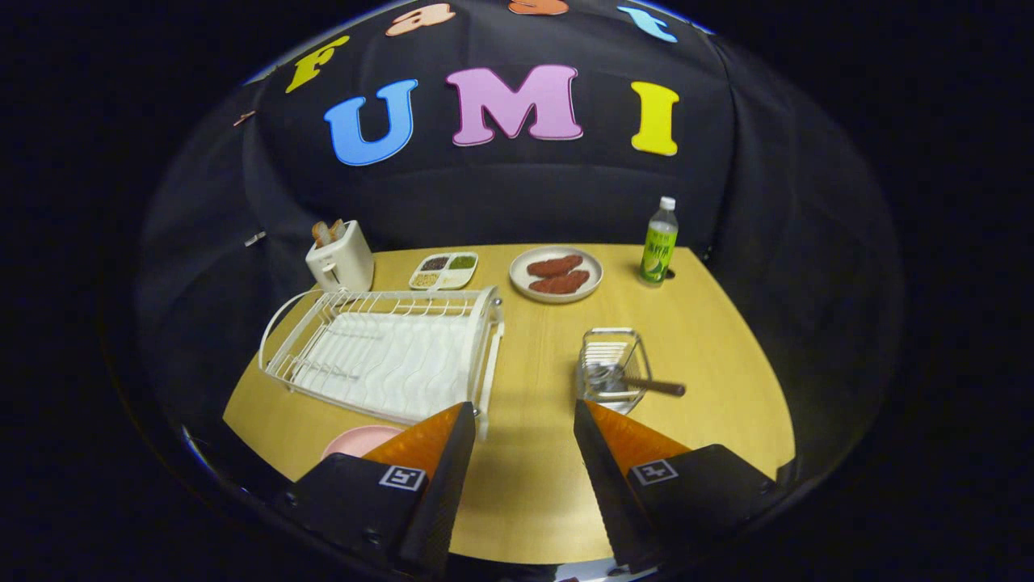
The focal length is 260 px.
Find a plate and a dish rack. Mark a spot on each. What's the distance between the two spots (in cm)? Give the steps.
Plate: pixel (544, 253), depth: about 63.4 cm
Dish rack: pixel (385, 352), depth: about 40.6 cm
Difference in the image plane: about 37.1 cm
Depth difference = 63.4 - 40.6 = 22.8 cm
Straight-line distance = sqrt(difference in the image plane^2 + depth difference^2) = sqrt(37.1^2 + 22.8^2) = 43.5 cm
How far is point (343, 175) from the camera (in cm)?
59.2
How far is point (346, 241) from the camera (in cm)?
47.8
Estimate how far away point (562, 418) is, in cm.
31.4
